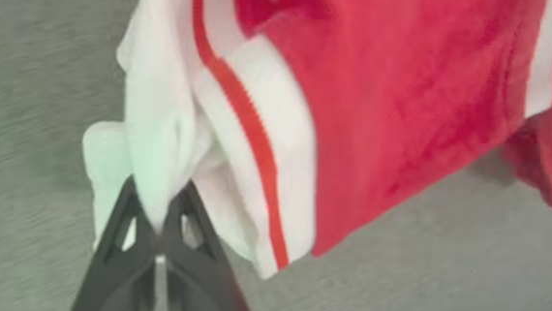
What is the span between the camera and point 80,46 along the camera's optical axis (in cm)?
14.8

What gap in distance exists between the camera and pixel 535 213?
10.75 inches

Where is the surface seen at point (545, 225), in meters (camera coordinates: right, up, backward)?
(0.134, -0.034, -0.280)

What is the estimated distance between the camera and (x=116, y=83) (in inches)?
6.13

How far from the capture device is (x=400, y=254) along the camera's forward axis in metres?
0.235

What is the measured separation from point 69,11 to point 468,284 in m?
0.225

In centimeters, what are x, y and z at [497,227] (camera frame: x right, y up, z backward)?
(10.4, -3.4, -26.1)

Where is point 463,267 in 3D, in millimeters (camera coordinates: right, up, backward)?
(87, -53, -257)

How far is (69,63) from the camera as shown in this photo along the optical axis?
14.7cm

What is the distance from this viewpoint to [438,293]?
254 millimetres

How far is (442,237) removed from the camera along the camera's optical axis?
24.5cm

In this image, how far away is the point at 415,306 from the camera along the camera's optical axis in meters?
0.248

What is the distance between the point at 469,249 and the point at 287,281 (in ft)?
0.322

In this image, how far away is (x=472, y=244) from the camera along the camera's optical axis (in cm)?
25.6
